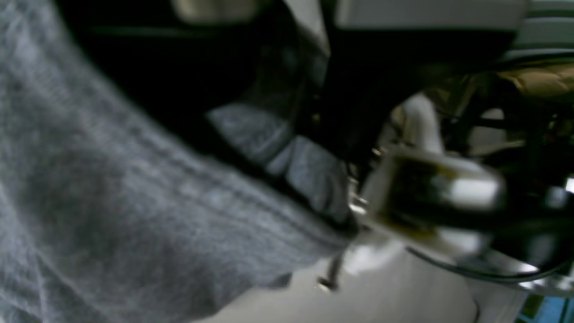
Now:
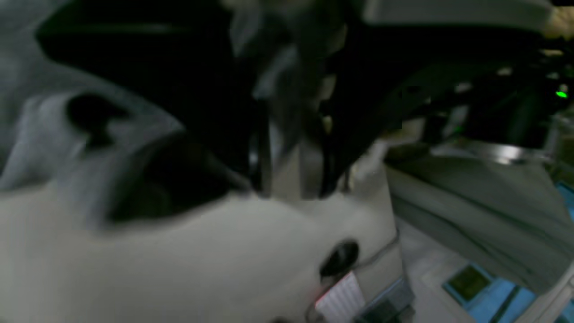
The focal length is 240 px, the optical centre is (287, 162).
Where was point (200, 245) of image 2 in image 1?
out of view
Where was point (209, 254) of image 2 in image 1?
out of view
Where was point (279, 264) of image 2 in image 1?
out of view
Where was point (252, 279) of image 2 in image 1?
out of view
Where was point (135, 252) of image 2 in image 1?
out of view
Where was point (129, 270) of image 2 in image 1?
out of view
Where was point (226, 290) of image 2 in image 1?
out of view
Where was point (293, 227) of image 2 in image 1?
out of view
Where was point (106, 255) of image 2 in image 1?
out of view
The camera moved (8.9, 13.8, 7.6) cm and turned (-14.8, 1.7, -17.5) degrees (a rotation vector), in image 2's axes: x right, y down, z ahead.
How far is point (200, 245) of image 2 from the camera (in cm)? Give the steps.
In image 1: out of view, so can't triangulate
Depth by eye ≈ 35.1 cm
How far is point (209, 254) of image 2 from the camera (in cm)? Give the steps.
In image 1: out of view, so can't triangulate
Depth by eye ≈ 36.9 cm
